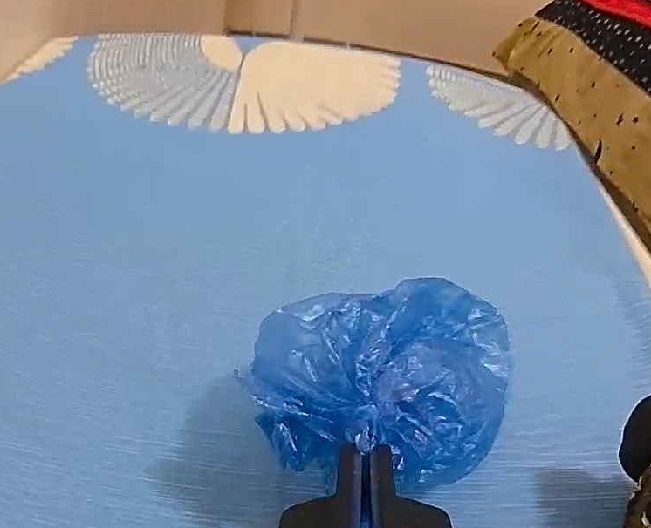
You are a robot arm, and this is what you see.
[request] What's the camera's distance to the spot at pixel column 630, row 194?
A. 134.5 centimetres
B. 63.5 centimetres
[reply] B. 63.5 centimetres
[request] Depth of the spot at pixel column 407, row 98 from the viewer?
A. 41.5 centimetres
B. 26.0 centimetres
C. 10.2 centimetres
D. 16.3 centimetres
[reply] A. 41.5 centimetres
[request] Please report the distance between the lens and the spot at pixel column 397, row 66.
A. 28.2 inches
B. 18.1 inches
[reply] B. 18.1 inches
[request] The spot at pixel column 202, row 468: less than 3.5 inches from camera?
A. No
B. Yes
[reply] A. No
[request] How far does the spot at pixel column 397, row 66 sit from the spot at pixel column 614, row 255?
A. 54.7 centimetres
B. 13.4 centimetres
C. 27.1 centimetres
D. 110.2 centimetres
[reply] C. 27.1 centimetres
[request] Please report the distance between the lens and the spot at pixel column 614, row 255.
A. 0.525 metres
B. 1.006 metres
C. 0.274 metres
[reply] C. 0.274 metres
